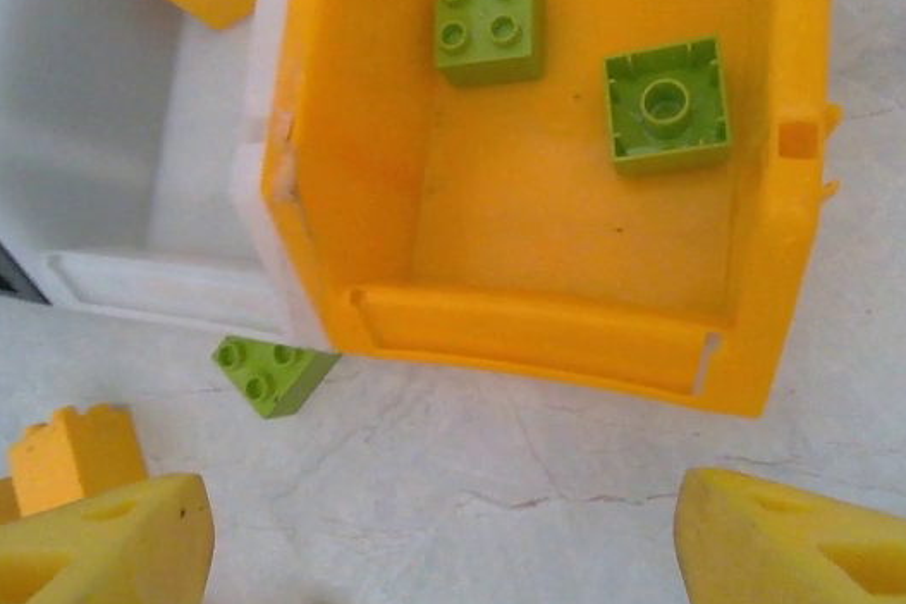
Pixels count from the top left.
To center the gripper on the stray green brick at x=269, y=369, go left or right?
left
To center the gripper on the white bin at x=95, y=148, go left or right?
left
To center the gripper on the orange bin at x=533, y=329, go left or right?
right
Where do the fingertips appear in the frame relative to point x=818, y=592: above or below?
above
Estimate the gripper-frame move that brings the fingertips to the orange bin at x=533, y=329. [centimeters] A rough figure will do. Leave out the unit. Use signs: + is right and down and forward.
(2, 2, 8)
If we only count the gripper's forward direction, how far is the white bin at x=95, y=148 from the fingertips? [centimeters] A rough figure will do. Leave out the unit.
17
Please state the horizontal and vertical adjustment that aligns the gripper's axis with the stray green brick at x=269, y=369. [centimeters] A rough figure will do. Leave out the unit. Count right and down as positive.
(-6, 7)
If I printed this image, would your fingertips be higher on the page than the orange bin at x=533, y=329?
no
